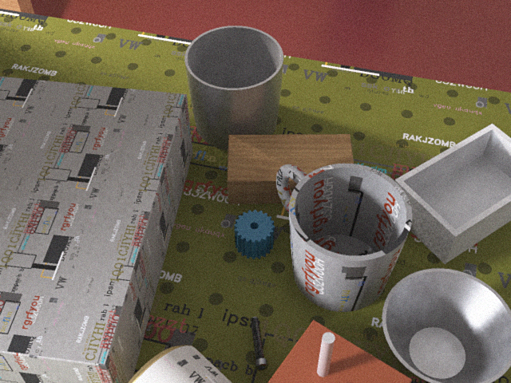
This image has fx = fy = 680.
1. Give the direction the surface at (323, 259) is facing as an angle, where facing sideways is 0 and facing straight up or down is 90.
3°.
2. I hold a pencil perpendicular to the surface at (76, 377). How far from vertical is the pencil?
90°.
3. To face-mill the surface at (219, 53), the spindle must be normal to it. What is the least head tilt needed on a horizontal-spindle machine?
2°.
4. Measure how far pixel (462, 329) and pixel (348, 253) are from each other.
100 millimetres.
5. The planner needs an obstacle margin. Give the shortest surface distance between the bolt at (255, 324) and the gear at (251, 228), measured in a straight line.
53 millimetres.
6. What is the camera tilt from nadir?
39°.
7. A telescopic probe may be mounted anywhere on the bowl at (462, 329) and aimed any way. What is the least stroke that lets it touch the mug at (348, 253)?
11 millimetres.
